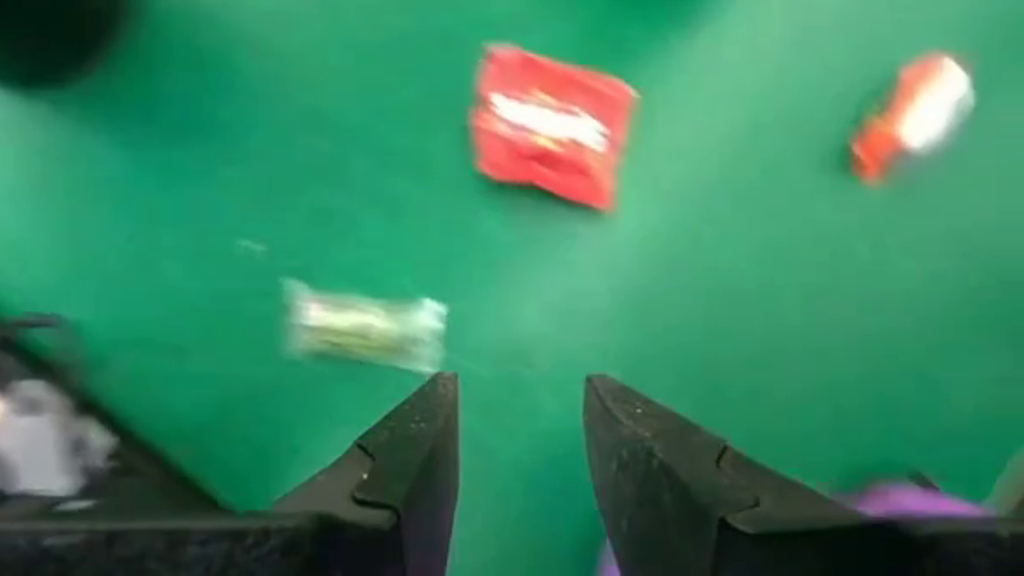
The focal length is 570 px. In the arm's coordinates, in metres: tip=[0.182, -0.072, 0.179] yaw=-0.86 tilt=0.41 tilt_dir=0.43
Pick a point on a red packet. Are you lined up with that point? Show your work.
Red packet: at (550, 113)
Where the gripper would land: (451, 351)
Offset right in the image ≈ 0.052 m
Offset up in the image ≈ 0.124 m
Image right, in the arm's axes = (cos(yaw), sin(yaw)) = (cos(-0.86), sin(-0.86)) = (0.652, -0.758)
Image up, in the arm's axes = (-sin(yaw), cos(yaw)) = (0.758, 0.652)
Move = offset right * image right + offset up * image up = 0.052 * (0.652, -0.758) + 0.124 * (0.758, 0.652) = (0.128, 0.041) m
Goal = tip + move = (0.182, -0.072) + (0.128, 0.041) = (0.310, -0.031) m
Length of the move = sqrt(0.128^2 + 0.041^2) = 0.134 m
Lined up (within 0.02 m)? 0.134 >= 0.02, so no
